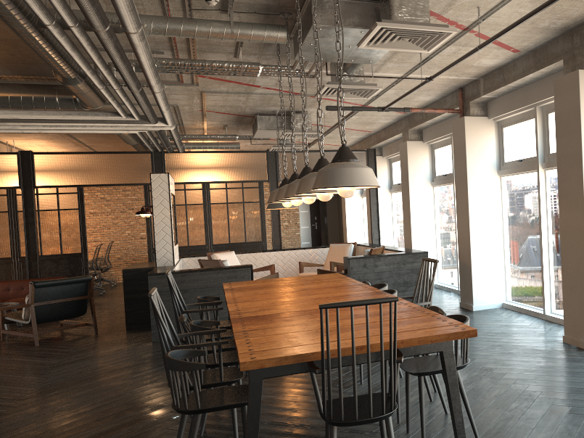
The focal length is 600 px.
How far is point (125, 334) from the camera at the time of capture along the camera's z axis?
8839 millimetres

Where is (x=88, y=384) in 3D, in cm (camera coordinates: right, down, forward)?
(-173, 150, 623)

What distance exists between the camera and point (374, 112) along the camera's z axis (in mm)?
10249

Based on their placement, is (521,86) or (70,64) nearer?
(70,64)

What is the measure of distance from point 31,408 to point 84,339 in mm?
3224

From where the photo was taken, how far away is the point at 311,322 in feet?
12.2

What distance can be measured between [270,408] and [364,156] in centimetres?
853

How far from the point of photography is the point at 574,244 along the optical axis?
536 centimetres

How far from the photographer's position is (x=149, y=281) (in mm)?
8073

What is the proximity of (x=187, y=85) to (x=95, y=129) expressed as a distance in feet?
5.67

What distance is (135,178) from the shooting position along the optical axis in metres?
12.2

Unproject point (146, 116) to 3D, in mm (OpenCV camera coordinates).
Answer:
(-1651, -1229, 8135)

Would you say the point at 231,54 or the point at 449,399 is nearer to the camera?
the point at 449,399

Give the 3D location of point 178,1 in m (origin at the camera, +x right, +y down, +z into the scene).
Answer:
(-0.81, -1.65, 5.10)

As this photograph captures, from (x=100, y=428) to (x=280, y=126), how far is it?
21.2ft

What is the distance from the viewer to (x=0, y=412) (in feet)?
18.5

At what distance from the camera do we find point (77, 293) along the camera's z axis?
9.03m

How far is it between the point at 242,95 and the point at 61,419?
4906mm

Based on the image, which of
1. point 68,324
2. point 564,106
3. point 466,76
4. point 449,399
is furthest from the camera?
point 68,324

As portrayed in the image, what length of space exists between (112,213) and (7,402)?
441 inches

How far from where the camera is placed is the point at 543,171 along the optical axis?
6.81 m

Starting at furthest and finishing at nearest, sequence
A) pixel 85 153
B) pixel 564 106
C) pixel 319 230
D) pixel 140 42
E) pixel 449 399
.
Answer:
pixel 319 230 → pixel 85 153 → pixel 564 106 → pixel 140 42 → pixel 449 399
